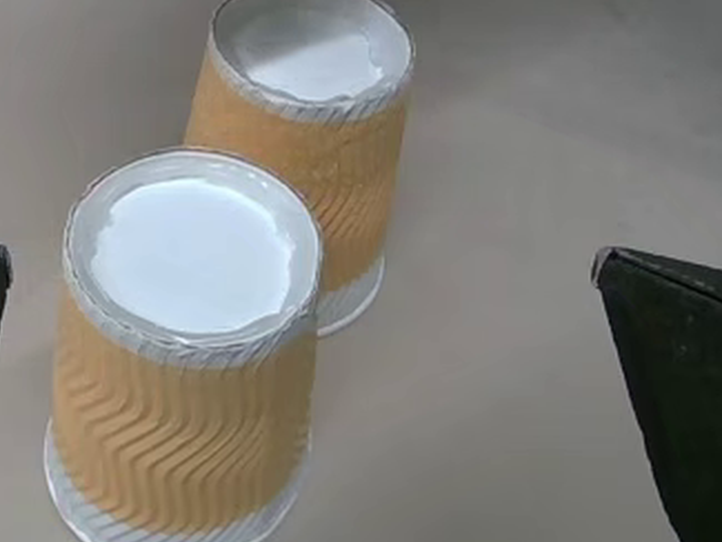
the spot at pixel 372,225 distance from lens (cm)	24
real distance the spot at pixel 127,158 to the spot at pixel 645,316 (cm)	22
closer to camera (the spot at pixel 78,432 vs the spot at pixel 43,36)	spot at pixel 78,432
greater camera distance (the spot at pixel 127,158, the spot at pixel 645,316)	spot at pixel 127,158
the spot at pixel 334,65 camera range (cm)	21
lens-to-spot at pixel 36,429 distance (cm)	22
the spot at pixel 78,432 / the spot at pixel 372,225 distance (cm)	10
